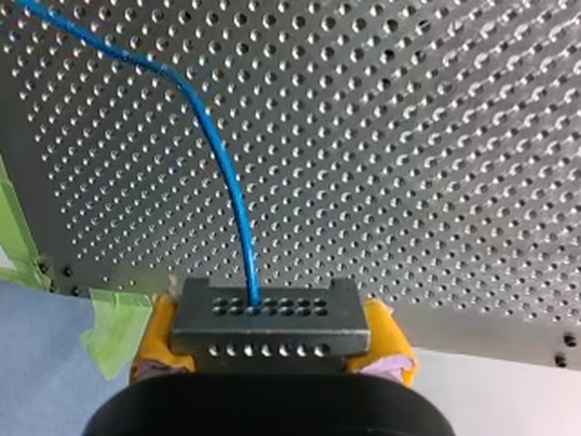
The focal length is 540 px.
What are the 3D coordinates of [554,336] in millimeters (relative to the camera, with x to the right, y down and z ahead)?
(239, 108, 506)

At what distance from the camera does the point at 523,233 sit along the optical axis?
1.467ft

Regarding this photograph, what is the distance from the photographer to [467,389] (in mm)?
640

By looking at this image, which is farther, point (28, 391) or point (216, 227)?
point (28, 391)

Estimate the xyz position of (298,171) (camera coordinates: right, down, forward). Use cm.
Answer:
(0.7, -3.8, 44.8)

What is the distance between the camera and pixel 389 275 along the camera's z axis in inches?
19.56

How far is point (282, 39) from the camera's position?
37.9 centimetres

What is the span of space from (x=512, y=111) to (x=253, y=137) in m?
0.187

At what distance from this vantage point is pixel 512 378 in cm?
60.9

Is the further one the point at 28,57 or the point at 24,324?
the point at 24,324

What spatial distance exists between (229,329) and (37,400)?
2.574 feet

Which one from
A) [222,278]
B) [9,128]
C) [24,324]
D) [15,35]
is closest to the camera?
[15,35]

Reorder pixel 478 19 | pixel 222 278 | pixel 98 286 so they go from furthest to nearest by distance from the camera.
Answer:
pixel 98 286, pixel 222 278, pixel 478 19

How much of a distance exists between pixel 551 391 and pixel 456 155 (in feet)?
1.154

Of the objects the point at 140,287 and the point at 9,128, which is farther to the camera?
the point at 140,287

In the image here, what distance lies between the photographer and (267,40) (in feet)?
1.251

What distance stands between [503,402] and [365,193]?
35.3 cm

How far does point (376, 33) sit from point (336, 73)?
3.8 cm

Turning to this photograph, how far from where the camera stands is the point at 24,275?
0.603m

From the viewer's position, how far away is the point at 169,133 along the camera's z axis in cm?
44.3

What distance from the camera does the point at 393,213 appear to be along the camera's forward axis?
1.487 feet

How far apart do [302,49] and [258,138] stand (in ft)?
0.262

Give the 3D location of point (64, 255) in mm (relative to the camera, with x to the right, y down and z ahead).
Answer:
(-237, 39, 564)
